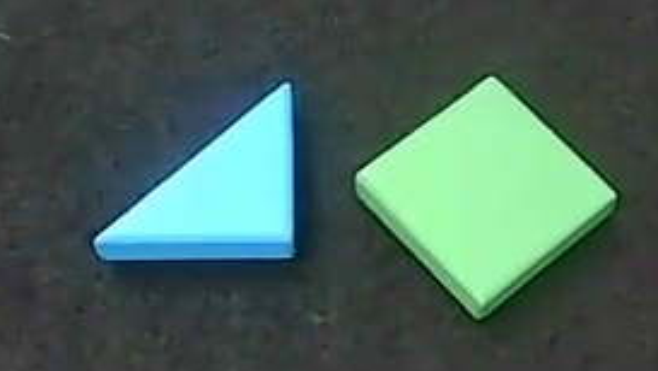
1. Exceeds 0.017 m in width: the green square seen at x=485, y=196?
yes
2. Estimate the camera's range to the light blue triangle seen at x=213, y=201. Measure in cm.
Looks like 19.4 cm.
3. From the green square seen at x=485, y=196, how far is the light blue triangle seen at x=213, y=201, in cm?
Roughly 4.8 cm.
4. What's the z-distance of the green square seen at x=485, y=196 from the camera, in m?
About 0.199 m.
